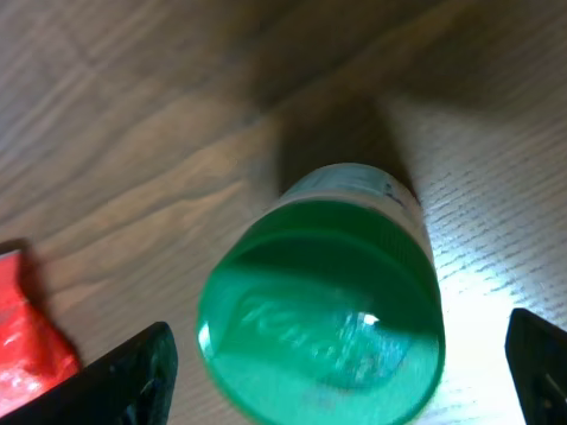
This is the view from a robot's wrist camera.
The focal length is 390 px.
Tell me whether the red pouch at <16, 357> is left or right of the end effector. Left.
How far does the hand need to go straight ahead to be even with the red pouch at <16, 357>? About 0.077 metres.
